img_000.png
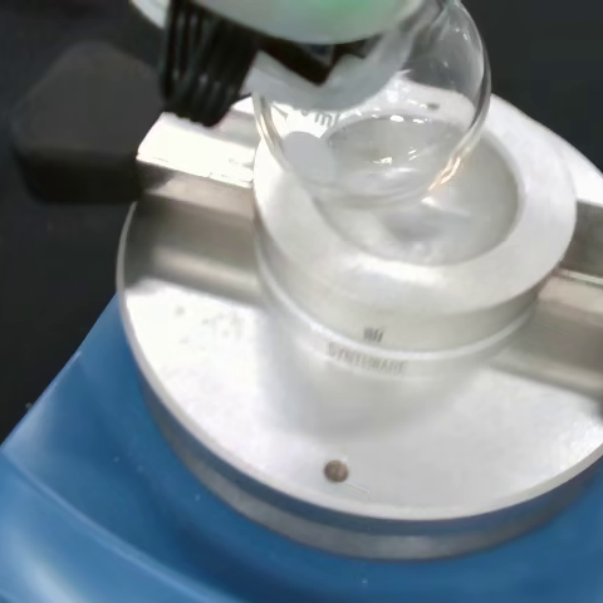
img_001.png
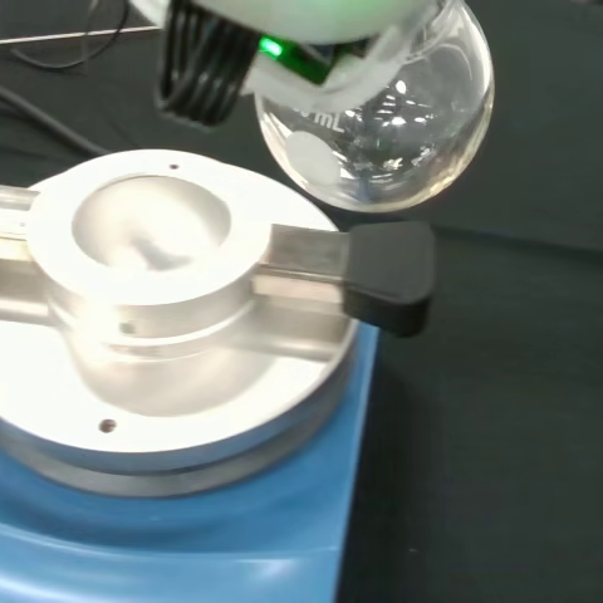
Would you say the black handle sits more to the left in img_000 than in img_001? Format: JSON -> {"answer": "yes"}
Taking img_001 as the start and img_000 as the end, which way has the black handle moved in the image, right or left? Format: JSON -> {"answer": "left"}
